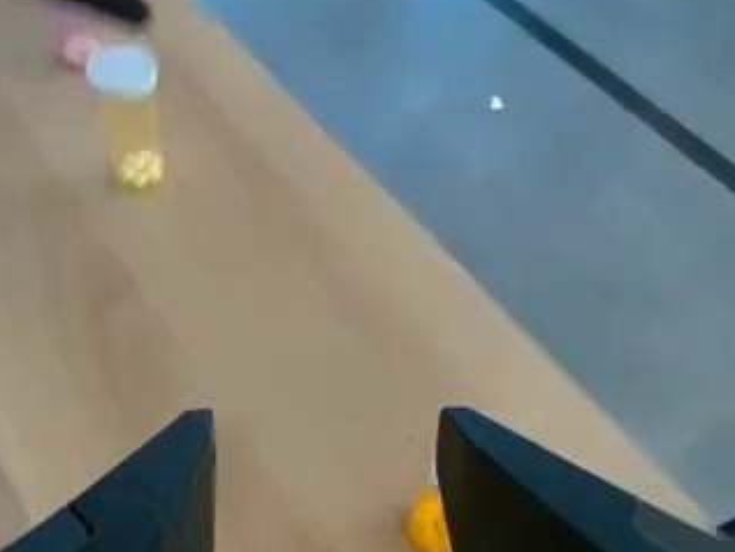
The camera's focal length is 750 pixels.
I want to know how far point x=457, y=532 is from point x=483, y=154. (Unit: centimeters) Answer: 166.8 centimeters
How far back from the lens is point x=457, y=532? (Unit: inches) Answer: 3.9 inches
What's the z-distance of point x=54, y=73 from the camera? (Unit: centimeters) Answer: 35.7 centimeters
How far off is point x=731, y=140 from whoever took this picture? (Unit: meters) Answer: 1.832 meters
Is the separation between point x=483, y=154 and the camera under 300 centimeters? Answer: yep
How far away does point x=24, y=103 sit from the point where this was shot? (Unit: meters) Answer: 0.344 meters
